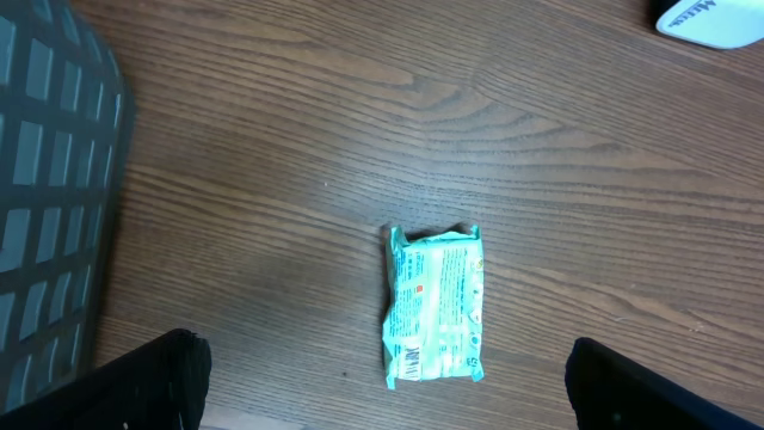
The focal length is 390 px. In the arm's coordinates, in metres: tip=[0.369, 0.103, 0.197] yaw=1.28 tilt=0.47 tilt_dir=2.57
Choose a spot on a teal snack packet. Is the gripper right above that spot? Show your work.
Teal snack packet: at (433, 321)
Where the gripper would land: (345, 259)
Offset right in the picture ~ 0.065 m
Offset up in the picture ~ -0.043 m
Picture right, in the arm's axes = (cos(yaw), sin(yaw)) = (cos(1.28), sin(1.28)) = (0.287, 0.958)
Picture up, in the arm's axes = (-sin(yaw), cos(yaw)) = (-0.958, 0.287)
Move = offset right * picture right + offset up * picture up = 0.065 * (0.287, 0.958) + (-0.043) * (-0.958, 0.287) = (0.060, 0.050) m
New position = tip + move = (0.369, 0.103) + (0.060, 0.050) = (0.429, 0.153) m
Length of the move = sqrt(0.060**2 + 0.050**2) = 0.078 m
Lined up (within 0.02 m)? 0.078 >= 0.02, so no
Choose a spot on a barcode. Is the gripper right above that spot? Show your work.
Barcode: at (412, 369)
Where the gripper would land: (345, 259)
Offset right in the picture ~ 0.051 m
Offset up in the picture ~ -0.082 m
Picture right, in the arm's axes = (cos(yaw), sin(yaw)) = (cos(1.28), sin(1.28)) = (0.287, 0.958)
Picture up, in the arm's axes = (-sin(yaw), cos(yaw)) = (-0.958, 0.287)
Move = offset right * picture right + offset up * picture up = 0.051 * (0.287, 0.958) + (-0.082) * (-0.958, 0.287) = (0.093, 0.025) m
New position = tip + move = (0.369, 0.103) + (0.093, 0.025) = (0.462, 0.128) m
Length of the move = sqrt(0.093**2 + 0.025**2) = 0.096 m
Lined up (within 0.02 m)? 0.096 >= 0.02, so no
